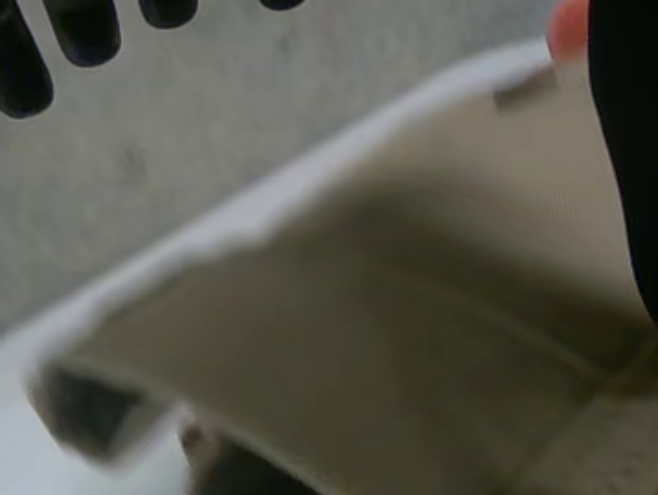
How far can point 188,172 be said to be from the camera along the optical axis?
0.652m

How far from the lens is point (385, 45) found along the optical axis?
79.4cm

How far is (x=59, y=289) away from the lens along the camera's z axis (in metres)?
0.584

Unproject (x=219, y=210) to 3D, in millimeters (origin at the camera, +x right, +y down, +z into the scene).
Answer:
(-100, -33, 656)

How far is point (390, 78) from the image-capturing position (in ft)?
2.620

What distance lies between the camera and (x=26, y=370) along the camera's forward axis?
1.460ft

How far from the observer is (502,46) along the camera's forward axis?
35.88 inches

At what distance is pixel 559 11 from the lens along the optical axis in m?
0.533

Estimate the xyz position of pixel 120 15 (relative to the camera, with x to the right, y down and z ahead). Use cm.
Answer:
(-17.7, -19.6, 60.8)

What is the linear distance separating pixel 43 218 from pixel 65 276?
5.1 centimetres

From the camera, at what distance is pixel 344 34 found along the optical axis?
759 millimetres

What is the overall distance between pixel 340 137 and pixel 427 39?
0.182 m

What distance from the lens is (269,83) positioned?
2.306 ft

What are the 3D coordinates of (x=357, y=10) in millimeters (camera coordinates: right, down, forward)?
(29, -249, 769)
